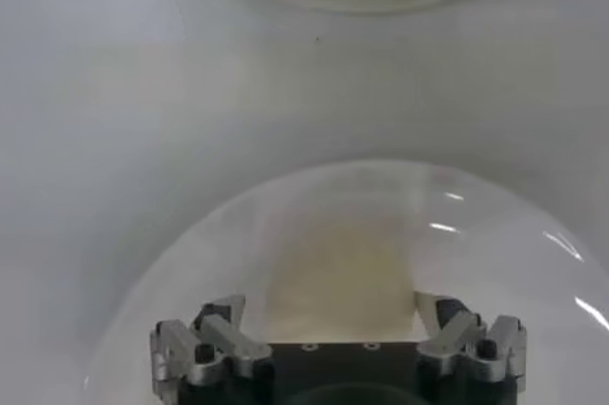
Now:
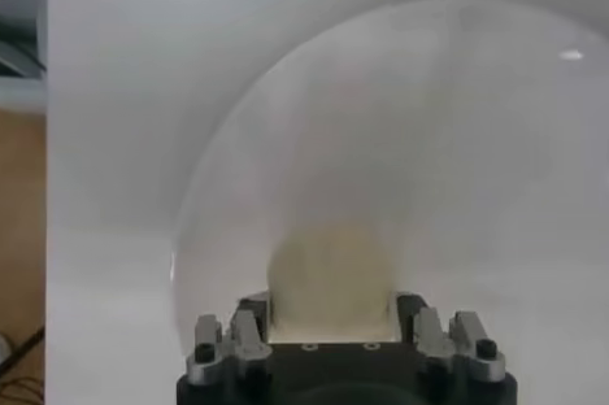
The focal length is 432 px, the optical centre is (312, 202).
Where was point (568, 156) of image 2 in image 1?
[484, 295]
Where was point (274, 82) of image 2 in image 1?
[170, 260]
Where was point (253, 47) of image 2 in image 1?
[150, 218]
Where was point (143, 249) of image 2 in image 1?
out of view
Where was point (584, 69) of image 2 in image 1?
[485, 210]
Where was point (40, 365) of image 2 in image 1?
out of view
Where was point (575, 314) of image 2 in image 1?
out of view
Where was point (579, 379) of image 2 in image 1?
out of view
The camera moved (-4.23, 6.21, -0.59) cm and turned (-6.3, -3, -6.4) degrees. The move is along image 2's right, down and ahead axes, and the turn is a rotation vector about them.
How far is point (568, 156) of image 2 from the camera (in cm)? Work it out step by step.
Same point in image 1: (484, 295)
Lens distortion: small
With the camera's turn undone = (484, 295) rotated by (6.3, 3, 6.4) degrees = (498, 268)
Disparity in y = 268 - 156 = 112 px
Pixels from centre = 268 - 202 = 66 px
Depth = (focal length * move down - pixels from centre * move ahead) / disparity = (432 * 6.21 - 66 * (-0.59)) / 112 = (2682.72 - (-38.94)) / 112 = 2721.66 / 112 = 24.3 cm
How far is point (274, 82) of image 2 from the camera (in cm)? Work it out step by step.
Same point in image 1: (170, 260)
Lens distortion: small
With the camera's turn undone = (170, 260) rotated by (6.3, 3, 6.4) degrees = (193, 197)
Disparity in y = 197 - 82 = 115 px
Pixels from centre = 197 - 202 = -5 px
Depth = (focal length * move down - pixels from centre * move ahead) / disparity = (432 * 6.21 - (-5) * (-0.59)) / 115 = (2682.72 - 2.95) / 115 = 2679.77 / 115 = 23.3 cm
